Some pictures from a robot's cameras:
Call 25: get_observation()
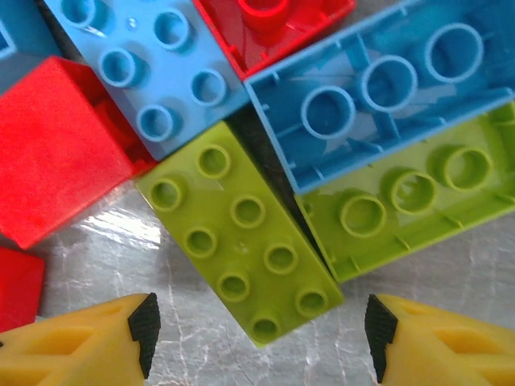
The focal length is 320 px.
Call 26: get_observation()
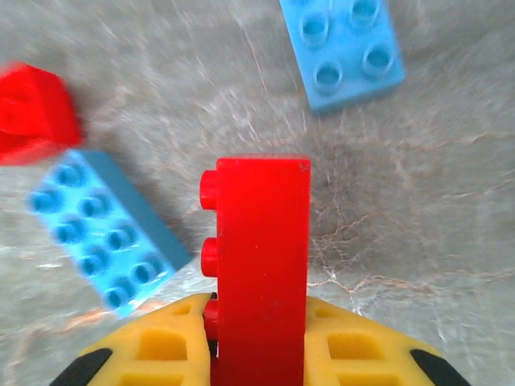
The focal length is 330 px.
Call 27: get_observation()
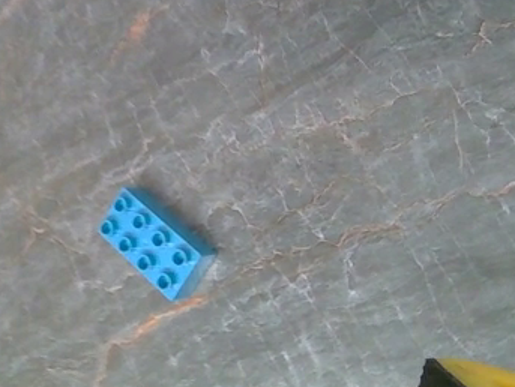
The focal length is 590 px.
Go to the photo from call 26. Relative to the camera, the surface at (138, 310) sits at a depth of 15 cm.
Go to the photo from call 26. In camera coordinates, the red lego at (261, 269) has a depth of 7 cm.
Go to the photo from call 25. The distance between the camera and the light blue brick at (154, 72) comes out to 8 cm.
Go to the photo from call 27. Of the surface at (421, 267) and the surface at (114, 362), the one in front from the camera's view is the surface at (421, 267).
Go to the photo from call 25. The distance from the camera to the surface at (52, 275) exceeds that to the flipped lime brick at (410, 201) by 2 cm.
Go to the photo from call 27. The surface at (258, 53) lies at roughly 32 cm from the camera.
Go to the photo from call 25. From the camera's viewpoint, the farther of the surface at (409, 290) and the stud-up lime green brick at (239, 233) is the surface at (409, 290).
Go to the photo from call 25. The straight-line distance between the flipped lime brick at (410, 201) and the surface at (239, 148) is 5 cm.
